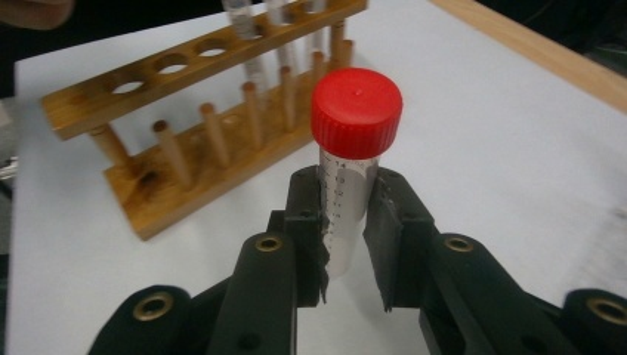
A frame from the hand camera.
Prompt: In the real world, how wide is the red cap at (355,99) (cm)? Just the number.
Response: 1.9

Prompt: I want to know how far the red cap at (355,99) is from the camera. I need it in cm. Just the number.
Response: 6.9

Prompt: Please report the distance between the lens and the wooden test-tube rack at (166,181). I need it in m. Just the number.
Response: 0.235

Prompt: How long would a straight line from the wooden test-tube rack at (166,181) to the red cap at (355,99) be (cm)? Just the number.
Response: 20.4

